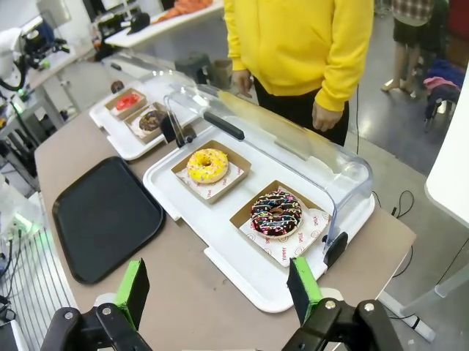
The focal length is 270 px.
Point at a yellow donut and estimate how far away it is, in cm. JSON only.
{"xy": [207, 166], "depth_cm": 58.3}
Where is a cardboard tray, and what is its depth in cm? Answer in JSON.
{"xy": [235, 159], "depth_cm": 59.6}
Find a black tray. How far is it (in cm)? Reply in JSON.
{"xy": [106, 216], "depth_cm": 59.7}
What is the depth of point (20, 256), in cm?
75.6
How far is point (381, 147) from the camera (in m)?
1.573
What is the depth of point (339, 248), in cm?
40.9
